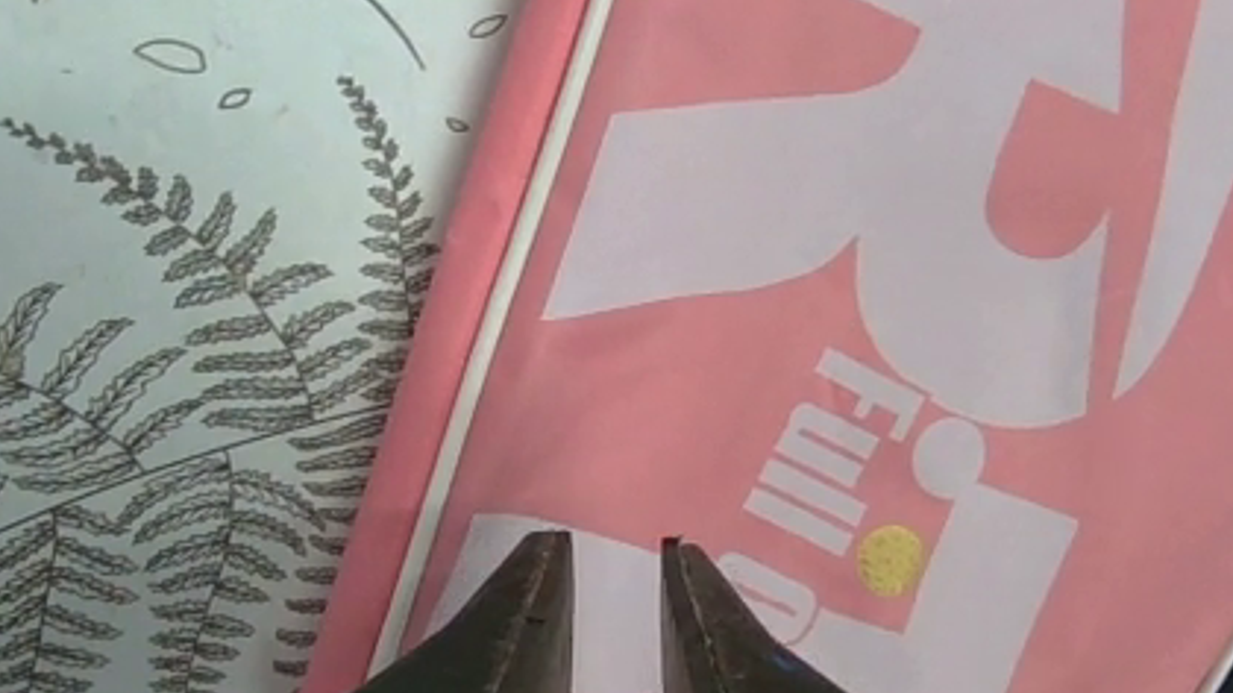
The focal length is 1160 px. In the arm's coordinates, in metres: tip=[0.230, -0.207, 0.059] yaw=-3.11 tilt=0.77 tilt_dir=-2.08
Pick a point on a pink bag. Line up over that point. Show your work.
Pink bag: pixel (1017, 107)
Going straight down, the gripper lands at: (536, 507)
Gap right in the picture ≈ 0.074 m
Gap up in the picture ≈ 0.059 m
Picture right, in the arm's axes = (cos(yaw), sin(yaw)) = (cos(-3.11), sin(-3.11)) = (-1.000, -0.032)
Picture up, in the arm's axes = (-sin(yaw), cos(yaw)) = (0.032, -1.000)
Move = gap right · picture right + gap up · picture up = 0.074 · (-1.000, -0.032) + 0.059 · (0.032, -1.000) = (-0.072, -0.061) m
Target = tip + move = (0.230, -0.207) + (-0.072, -0.061) = (0.158, -0.268) m
Distance to move = √((-0.072)² + (-0.061)²) = 0.094 m
Lined up to begin with (within 0.02 m)? 0.094 ≥ 0.02, so no
